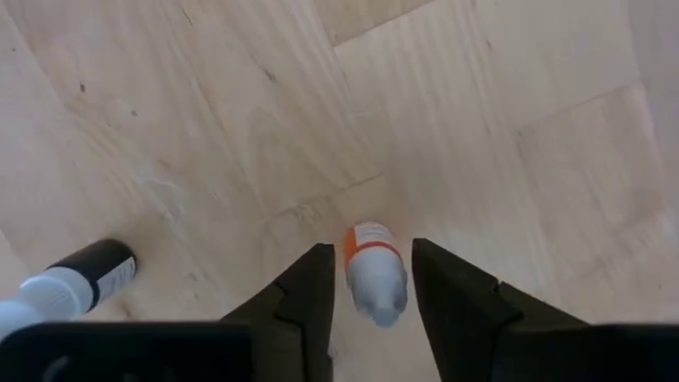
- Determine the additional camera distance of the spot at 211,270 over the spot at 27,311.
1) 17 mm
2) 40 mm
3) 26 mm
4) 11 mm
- 2
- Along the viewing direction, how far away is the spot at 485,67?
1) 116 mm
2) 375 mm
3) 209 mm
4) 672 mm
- 1
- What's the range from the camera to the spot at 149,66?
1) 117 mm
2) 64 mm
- 1
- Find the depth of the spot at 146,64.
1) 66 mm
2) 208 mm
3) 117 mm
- 3
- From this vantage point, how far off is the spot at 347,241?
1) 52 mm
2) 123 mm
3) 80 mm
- 2
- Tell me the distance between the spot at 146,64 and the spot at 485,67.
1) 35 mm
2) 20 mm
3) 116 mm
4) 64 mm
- 3
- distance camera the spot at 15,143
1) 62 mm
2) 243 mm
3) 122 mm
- 3
